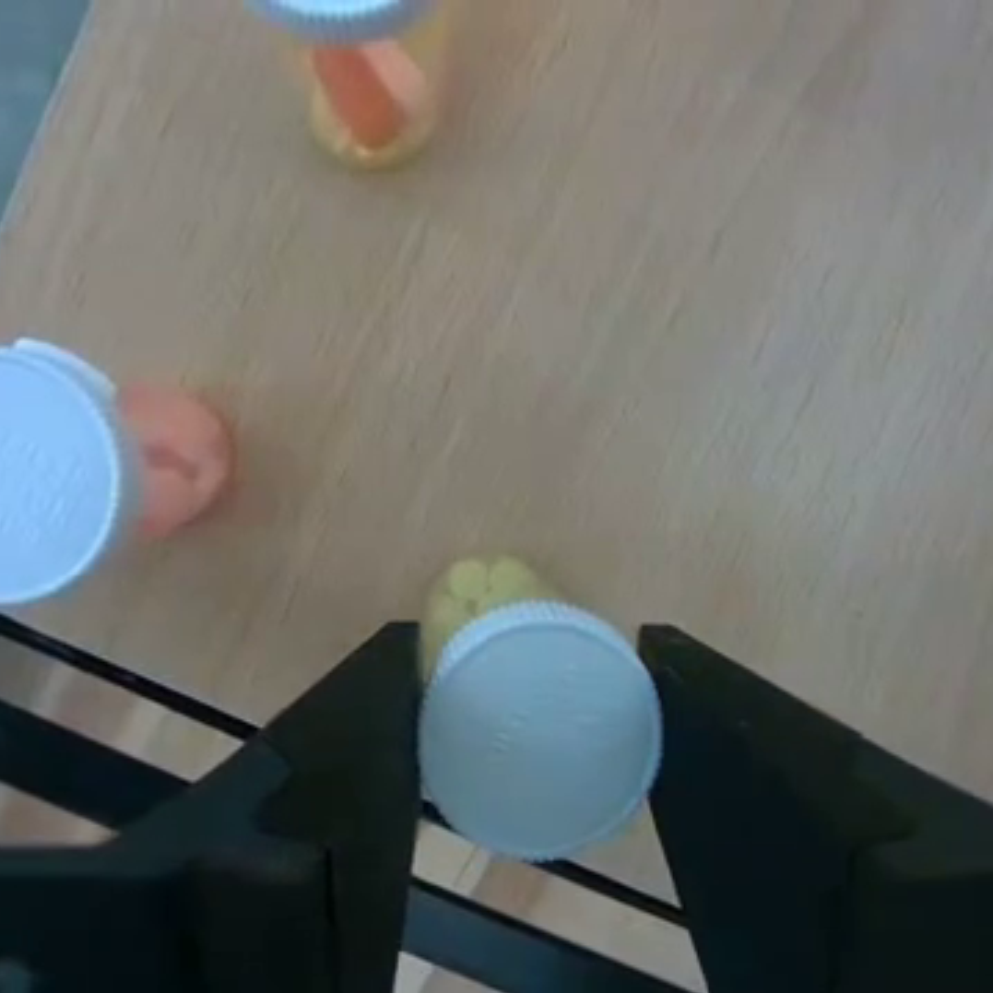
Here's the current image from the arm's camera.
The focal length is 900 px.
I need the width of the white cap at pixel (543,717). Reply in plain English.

Close to 2.5 centimetres.

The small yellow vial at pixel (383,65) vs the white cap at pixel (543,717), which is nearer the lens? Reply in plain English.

The white cap is closer to the camera.

